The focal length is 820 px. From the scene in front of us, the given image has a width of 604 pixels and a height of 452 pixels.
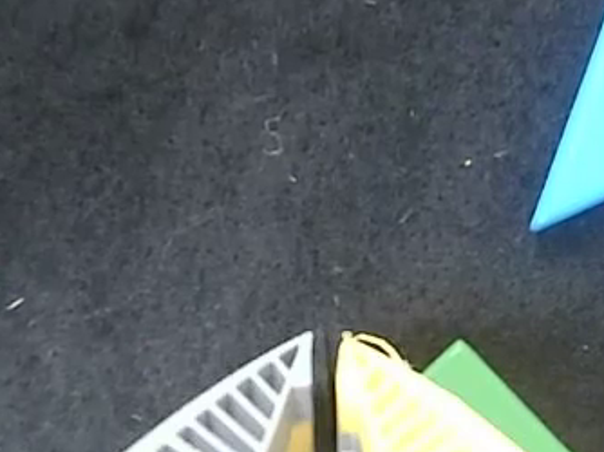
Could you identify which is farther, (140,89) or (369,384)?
(140,89)

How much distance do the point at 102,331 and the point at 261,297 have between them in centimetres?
2.7

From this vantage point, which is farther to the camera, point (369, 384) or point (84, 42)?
point (84, 42)

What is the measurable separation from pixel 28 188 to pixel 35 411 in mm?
37

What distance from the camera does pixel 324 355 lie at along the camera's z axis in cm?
13.2

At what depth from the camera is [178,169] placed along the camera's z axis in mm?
139

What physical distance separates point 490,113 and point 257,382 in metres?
0.057

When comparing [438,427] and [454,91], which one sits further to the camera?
[454,91]

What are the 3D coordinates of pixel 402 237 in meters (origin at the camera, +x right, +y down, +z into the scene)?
(0.016, 0.002, 0.132)

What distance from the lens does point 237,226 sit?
13.7 cm

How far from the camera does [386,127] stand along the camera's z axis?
134mm

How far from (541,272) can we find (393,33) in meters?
0.046

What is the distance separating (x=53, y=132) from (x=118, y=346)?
0.038 m

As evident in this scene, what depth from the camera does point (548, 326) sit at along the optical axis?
128 mm

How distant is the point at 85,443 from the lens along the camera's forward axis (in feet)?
0.453

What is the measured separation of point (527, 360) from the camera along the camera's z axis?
12.8cm

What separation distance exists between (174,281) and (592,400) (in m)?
0.070

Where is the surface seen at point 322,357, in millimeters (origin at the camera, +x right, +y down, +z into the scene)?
(3, 21, 132)

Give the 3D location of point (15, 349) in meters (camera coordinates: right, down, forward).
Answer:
(-0.048, 0.021, 0.141)

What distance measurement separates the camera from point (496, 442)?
0.100m

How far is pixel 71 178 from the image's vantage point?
5.61 inches
